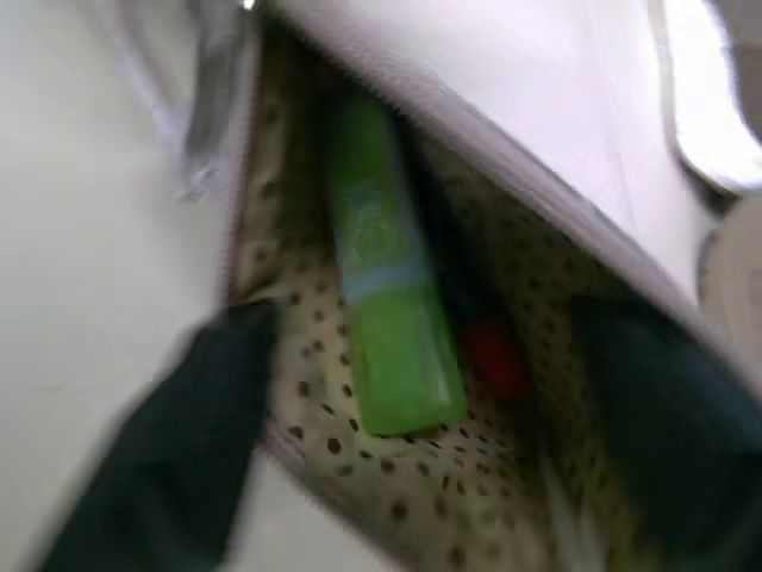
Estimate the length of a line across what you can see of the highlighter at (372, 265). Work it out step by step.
Real size ≈ 2.1 cm
Edges: (342, 272), (426, 254)
Size in pixels = √((426 - 342)² + (272 - 254)²) = 86 px
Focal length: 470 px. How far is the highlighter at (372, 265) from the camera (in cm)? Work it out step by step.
Depth = focal length × real size / size in pixels = 470 × 2.1 / 86 = 11.5 cm
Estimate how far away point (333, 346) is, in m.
0.116
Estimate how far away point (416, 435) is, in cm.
11.2
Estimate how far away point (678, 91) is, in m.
0.332
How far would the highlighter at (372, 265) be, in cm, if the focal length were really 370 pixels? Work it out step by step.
Depth = focal length × real size / size in pixels = 370 × 2.1 / 86 = 9.0 cm
